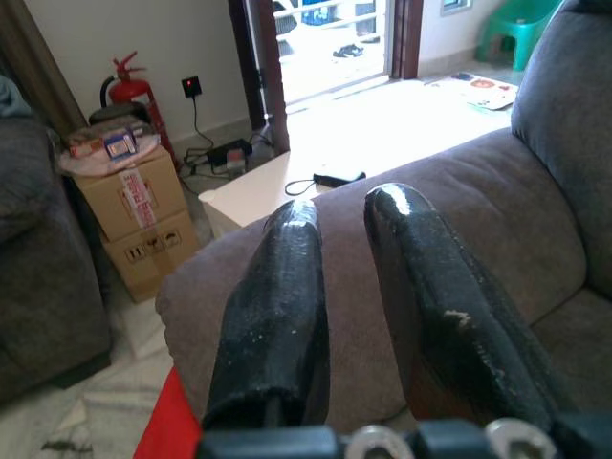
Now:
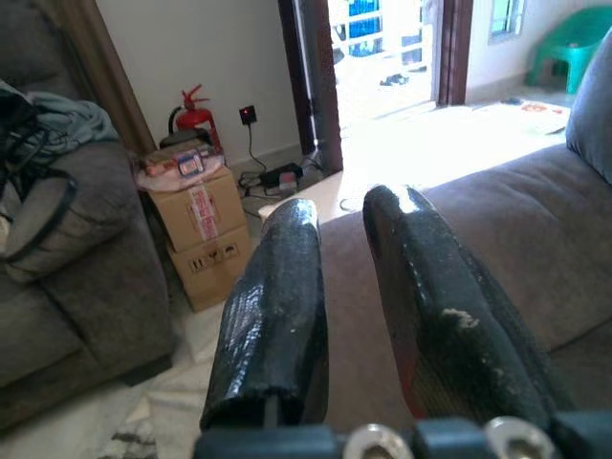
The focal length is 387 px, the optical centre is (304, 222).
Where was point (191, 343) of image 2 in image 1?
[132, 338]
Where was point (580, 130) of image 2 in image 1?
[525, 117]
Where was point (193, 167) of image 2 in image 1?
[124, 149]
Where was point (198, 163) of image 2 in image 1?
[129, 144]
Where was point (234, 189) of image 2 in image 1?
[173, 171]
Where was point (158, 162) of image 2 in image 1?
[84, 141]
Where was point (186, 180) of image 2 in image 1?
[116, 163]
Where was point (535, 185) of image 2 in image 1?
[480, 175]
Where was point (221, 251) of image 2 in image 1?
[161, 238]
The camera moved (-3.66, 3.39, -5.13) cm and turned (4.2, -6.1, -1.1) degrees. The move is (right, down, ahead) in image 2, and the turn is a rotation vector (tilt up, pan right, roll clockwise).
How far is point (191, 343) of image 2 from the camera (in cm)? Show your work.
In image 1: (132, 338)
Lens distortion: small
Without the rotation = (132, 338) rotated by (-4.2, 6.1, 1.1) degrees = (173, 361)
Disparity in x = 173 - 191 = -18 px
Pixels from centre = 173 - 304 = -131 px
Depth = (focal length * move right - pixels from centre * move ahead) / disparity = (387 * (-3.66) - (-131) * (-5.13)) / (-18) = (-1416.42 - 672.03) / (-18) = -2088.45 / (-18) = 116.0 cm
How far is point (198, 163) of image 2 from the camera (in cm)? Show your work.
In image 1: (129, 144)
Lens distortion: small
Without the rotation = (129, 144) rotated by (-4.2, 6.1, 1.1) degrees = (179, 173)
Disparity in x = 179 - 198 = -19 px
Pixels from centre = 179 - 304 = -125 px
Depth = (focal length * move right - pixels from centre * move ahead) / disparity = (387 * (-3.66) - (-125) * (-5.13)) / (-19) = (-1416.42 - 641.25) / (-19) = -2057.67 / (-19) = 108.3 cm
